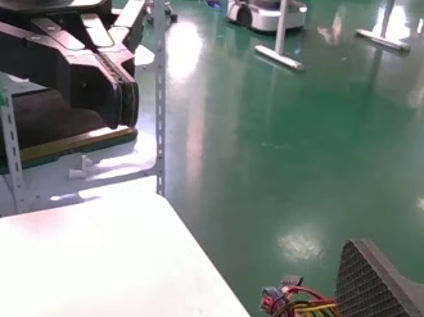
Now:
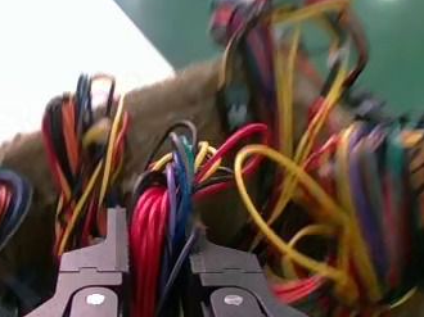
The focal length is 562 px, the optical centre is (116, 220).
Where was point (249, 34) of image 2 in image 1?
[283, 314]
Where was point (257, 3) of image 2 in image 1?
[287, 295]
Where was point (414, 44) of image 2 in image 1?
out of view
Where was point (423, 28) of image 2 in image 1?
out of view
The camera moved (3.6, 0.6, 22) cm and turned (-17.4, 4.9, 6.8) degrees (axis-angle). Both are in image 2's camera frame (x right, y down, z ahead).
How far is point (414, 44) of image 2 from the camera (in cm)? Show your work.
Match in image 1: out of view, so can't triangulate
Depth ≈ 179.1 cm
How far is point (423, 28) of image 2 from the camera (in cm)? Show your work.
Match in image 1: out of view, so can't triangulate
Depth ≈ 183.9 cm
